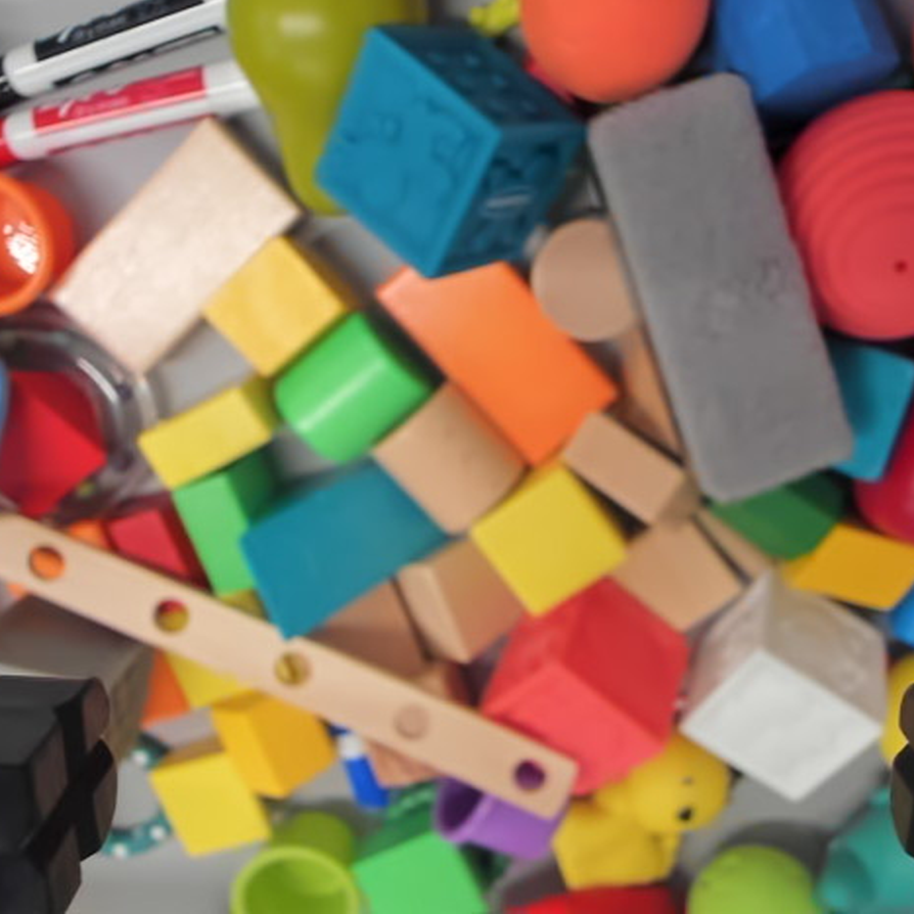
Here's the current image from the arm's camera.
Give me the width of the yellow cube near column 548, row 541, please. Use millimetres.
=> 46
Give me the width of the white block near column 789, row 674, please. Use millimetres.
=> 79
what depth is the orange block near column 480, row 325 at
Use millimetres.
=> 373
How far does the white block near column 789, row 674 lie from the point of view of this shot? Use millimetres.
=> 365
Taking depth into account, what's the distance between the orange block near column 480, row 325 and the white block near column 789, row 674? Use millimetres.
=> 173
